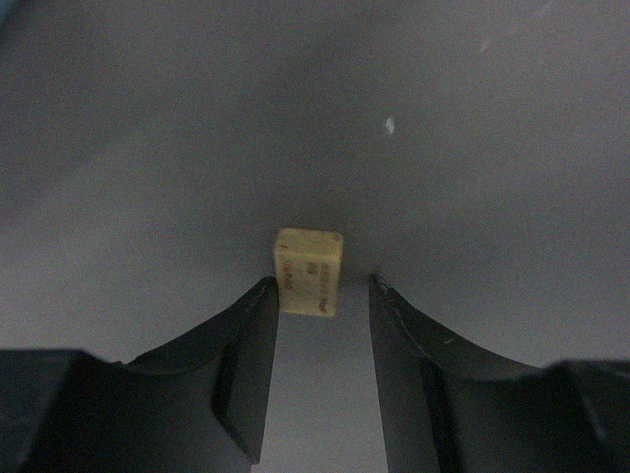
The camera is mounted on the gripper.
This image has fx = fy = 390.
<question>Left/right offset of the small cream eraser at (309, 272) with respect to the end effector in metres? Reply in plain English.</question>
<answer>Close to 0.005 m left.</answer>
